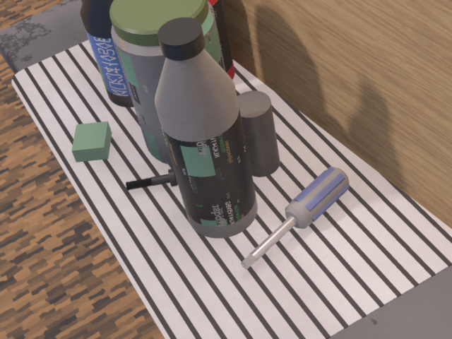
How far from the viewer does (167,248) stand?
25.80 inches

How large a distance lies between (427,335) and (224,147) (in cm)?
19.5

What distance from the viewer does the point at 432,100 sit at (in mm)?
557

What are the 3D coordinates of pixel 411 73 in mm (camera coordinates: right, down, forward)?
(128, -67, 561)

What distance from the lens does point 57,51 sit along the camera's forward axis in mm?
861

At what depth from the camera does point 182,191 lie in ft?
2.071

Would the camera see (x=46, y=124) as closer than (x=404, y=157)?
No

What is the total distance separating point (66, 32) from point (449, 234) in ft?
1.560

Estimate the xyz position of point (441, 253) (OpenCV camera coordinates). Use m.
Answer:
(0.163, 0.063, 0.613)

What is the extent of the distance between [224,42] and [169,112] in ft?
0.676

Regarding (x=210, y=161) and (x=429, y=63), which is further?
(x=210, y=161)

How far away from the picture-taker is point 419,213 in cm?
64.1

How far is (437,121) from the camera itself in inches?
22.25

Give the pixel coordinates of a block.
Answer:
(92, 141)

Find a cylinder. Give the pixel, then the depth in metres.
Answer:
(259, 132), 0.655 metres

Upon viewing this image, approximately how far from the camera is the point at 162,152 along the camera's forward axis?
27.64 inches

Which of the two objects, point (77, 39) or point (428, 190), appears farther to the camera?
point (77, 39)

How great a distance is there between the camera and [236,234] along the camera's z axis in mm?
655

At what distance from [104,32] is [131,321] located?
0.838 m
